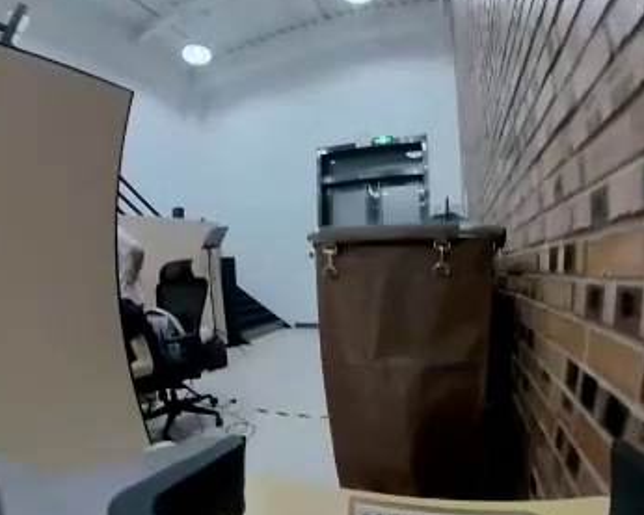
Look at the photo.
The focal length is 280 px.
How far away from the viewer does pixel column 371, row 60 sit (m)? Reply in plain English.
Close to 4.29 meters.
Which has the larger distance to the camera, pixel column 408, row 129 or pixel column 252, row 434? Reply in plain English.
I'd go with pixel column 408, row 129.
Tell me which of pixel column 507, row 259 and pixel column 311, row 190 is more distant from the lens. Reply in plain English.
Pixel column 311, row 190, by depth.
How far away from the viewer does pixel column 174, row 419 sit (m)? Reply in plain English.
Somewhere near 1.69 meters.
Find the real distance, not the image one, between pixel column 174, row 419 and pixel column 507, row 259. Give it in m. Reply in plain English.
Roughly 2.11 meters in a straight line.
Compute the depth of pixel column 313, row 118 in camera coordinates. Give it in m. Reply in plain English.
Its depth is about 4.65 meters.
